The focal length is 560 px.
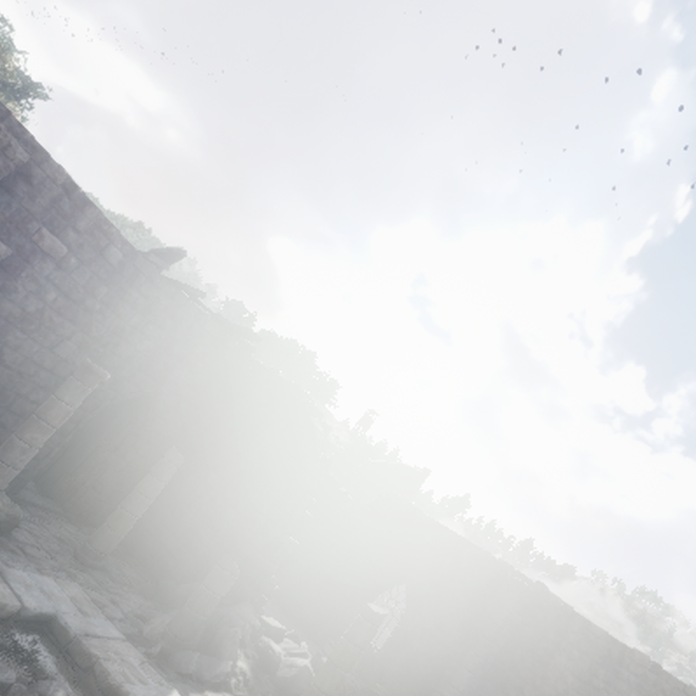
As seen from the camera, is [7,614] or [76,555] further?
[76,555]

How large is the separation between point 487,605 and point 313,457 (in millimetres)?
10787

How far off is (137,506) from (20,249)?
645 centimetres

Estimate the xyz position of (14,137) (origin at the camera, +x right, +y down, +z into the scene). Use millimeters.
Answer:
(-6364, -4027, 12484)

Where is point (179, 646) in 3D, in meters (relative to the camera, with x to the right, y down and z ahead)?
(-3.55, 6.49, 12.27)

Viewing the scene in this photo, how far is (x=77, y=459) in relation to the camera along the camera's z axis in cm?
1780

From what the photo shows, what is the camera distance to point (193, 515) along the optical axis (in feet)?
56.8

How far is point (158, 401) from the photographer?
17.8 meters

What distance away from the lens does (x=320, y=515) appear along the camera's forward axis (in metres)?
26.2

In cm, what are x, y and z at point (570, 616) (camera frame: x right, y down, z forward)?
(868, 1051, 1997)

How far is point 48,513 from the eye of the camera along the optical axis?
16310 mm

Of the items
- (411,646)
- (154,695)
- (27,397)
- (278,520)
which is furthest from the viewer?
(411,646)

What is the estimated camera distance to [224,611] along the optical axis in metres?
14.6

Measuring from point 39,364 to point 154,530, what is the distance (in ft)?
19.4

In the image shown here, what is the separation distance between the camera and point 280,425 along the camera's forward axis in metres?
18.1

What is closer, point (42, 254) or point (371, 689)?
point (42, 254)

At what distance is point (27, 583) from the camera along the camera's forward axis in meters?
10.5

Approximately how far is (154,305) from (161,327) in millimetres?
731

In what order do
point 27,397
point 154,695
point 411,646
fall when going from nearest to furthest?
1. point 154,695
2. point 27,397
3. point 411,646

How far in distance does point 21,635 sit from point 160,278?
9305mm

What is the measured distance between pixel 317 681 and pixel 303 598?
573 inches

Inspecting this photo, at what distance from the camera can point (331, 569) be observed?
81.1 feet

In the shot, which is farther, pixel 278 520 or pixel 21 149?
pixel 278 520
